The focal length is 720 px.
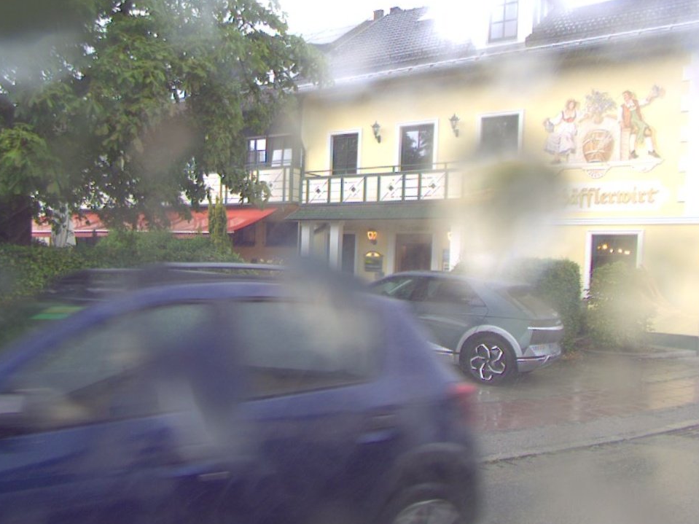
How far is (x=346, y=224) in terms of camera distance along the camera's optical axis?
21.5 m

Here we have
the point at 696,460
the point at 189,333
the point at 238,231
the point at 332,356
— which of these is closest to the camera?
the point at 189,333

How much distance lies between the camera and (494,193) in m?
18.1

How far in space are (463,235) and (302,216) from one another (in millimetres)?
4459

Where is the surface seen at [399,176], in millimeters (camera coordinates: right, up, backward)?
(1209, 2154, -19291)

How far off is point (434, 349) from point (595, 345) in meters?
12.9

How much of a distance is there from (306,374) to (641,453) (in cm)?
1610

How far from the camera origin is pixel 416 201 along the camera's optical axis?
19.0 meters

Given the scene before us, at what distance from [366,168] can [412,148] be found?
68.4 inches

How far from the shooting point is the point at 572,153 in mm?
18629

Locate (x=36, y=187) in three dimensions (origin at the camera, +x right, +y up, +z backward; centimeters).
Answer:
(-389, 90, -847)

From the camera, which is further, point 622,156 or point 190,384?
point 622,156

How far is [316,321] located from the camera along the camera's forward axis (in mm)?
3338

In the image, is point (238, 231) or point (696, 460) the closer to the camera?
point (696, 460)

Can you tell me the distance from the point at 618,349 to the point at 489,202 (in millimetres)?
4328

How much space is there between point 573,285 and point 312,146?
8.59m

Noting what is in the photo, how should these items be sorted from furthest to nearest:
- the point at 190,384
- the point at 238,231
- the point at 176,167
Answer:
the point at 238,231 → the point at 176,167 → the point at 190,384

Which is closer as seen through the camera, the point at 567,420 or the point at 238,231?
the point at 567,420

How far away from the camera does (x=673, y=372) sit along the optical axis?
17.5m

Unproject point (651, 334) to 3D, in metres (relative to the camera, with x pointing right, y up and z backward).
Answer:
(6.72, -1.61, -17.65)

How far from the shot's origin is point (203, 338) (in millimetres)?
2880

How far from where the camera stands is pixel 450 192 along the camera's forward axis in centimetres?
1868

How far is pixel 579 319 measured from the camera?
54.4ft
